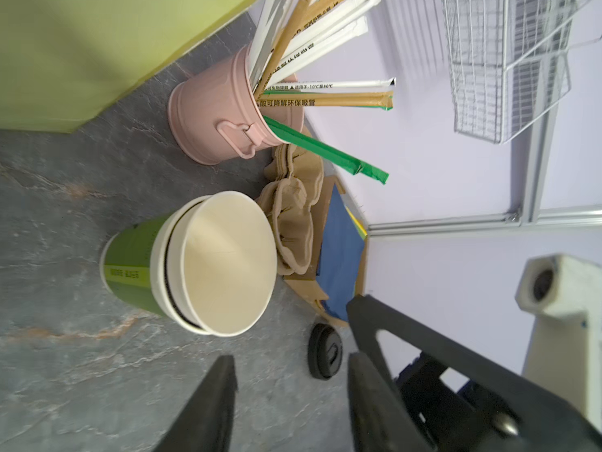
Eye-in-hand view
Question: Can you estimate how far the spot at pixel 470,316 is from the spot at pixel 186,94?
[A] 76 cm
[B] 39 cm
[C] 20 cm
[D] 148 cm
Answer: A

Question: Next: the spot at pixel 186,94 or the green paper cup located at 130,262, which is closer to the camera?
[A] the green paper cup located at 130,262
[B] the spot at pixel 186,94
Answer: A

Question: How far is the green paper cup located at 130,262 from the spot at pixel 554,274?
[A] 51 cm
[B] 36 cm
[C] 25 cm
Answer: C

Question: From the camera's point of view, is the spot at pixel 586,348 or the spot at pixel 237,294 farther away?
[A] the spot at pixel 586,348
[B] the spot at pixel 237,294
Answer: B

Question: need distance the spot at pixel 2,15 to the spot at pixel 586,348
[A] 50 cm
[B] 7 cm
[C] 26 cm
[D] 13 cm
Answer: C

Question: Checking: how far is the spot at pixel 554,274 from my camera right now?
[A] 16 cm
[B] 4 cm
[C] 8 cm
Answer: A

